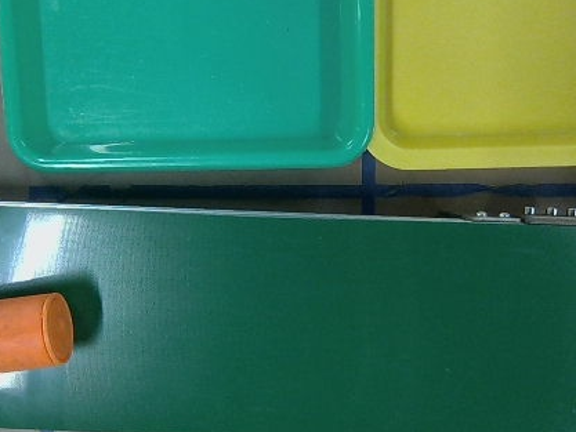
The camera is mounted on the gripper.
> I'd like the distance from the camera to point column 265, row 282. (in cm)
40.9 centimeters.
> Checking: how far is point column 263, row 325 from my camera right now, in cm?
41.2 centimeters.
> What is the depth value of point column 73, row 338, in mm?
412 millimeters.
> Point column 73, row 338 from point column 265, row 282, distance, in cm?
13.1 centimeters.
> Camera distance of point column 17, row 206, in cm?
40.3 centimeters.
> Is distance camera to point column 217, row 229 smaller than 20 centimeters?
No.
